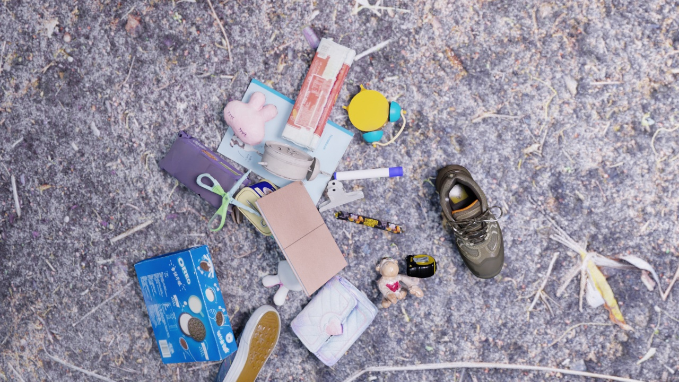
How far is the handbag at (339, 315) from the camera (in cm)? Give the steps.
Edge pixels: (360, 290), (308, 349)
True size ≈ 16.6 cm
Apparent size = √((360 − 308)² + (349 − 290)²) = 79 px
Focal length ≈ 490 px
Depth = focal length × true size / apparent size = 490 × 16.6 / 79 = 103.0 cm
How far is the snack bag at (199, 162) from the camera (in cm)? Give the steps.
Edge pixels: (170, 146), (229, 189)
True size ≈ 15.6 cm
Apparent size = √((229 − 170)² + (189 − 146)²) = 73 px
Depth = focal length × true size / apparent size = 490 × 15.6 / 73 = 104.7 cm
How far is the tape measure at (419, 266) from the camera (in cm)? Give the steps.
Edge pixels: (406, 266), (436, 266)
True size ≈ 6.1 cm
Apparent size = 436 − 406 = 30 px
Depth = focal length × true size / apparent size = 490 × 6.1 / 30 = 99.6 cm
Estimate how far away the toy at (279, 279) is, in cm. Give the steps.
Edge pixels: (279, 261), (298, 291)
True size ≈ 7.7 cm
Apparent size = √((298 − 279)² + (291 − 261)²) = 36 px
Depth = focal length × true size / apparent size = 490 × 7.7 / 36 = 104.8 cm
